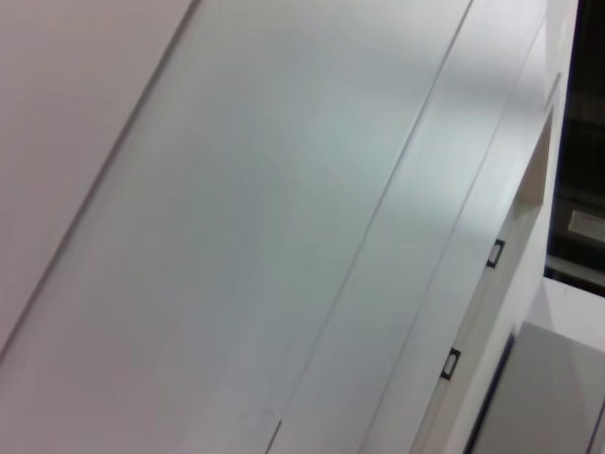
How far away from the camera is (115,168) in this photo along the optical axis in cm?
32.4

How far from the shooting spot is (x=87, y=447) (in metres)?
0.37

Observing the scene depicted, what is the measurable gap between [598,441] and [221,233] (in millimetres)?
2211

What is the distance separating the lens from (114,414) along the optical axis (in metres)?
0.38

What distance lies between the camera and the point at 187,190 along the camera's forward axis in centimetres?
37.9

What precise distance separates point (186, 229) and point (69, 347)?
101 millimetres

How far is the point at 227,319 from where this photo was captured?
1.526ft

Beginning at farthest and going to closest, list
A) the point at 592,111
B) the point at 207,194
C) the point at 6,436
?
1. the point at 592,111
2. the point at 207,194
3. the point at 6,436

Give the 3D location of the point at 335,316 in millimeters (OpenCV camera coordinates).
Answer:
(35, 96, 641)

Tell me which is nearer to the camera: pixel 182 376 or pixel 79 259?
pixel 79 259

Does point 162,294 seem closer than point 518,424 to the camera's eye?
Yes

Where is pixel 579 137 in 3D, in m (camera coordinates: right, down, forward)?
(1.994, -0.648, 4.385)

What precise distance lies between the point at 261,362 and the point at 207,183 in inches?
8.17

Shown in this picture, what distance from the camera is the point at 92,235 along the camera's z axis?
325 millimetres

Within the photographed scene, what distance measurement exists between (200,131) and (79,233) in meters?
0.10

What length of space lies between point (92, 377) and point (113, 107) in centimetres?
16.1

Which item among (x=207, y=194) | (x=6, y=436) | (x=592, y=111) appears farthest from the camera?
(x=592, y=111)

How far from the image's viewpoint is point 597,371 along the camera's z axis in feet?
7.40

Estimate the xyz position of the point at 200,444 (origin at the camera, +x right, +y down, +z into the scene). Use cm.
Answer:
(-8.2, 17.6, 48.5)

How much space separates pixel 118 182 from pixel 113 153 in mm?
17

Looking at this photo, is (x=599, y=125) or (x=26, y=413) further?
(x=599, y=125)

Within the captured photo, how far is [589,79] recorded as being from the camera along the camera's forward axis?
3875 mm

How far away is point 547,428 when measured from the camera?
2.22 meters
